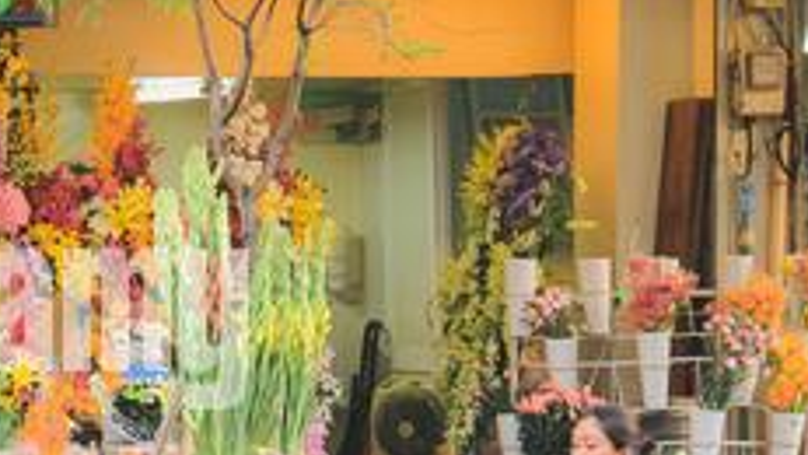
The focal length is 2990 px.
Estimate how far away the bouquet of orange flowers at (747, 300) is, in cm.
1478.1
